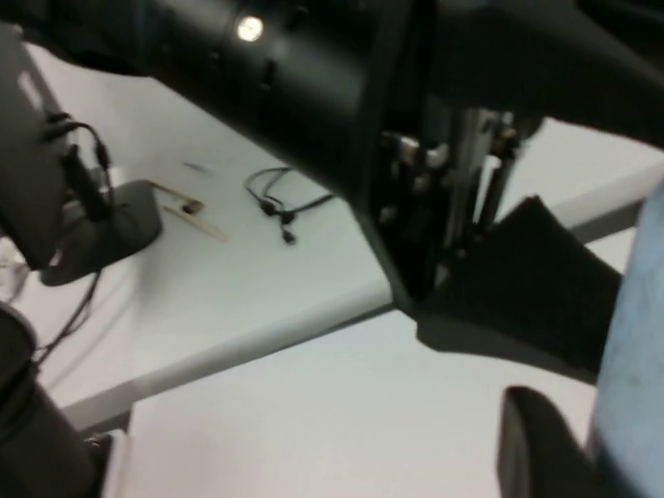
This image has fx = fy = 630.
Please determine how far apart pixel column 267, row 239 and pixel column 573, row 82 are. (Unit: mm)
557 mm
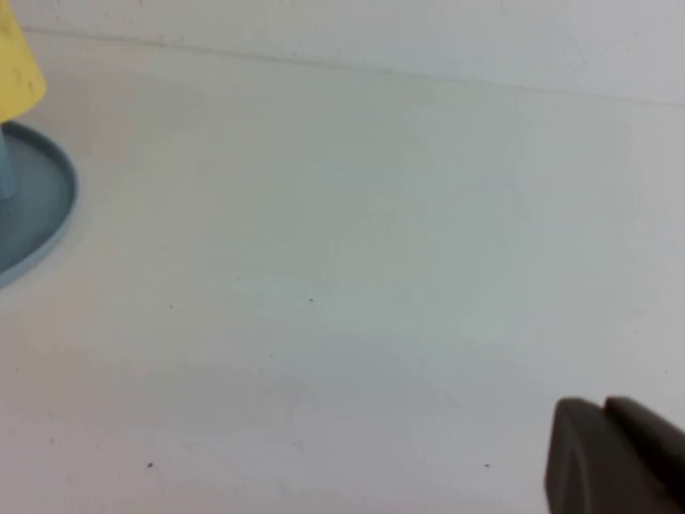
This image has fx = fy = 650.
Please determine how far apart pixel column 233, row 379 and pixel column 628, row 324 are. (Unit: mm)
220 mm
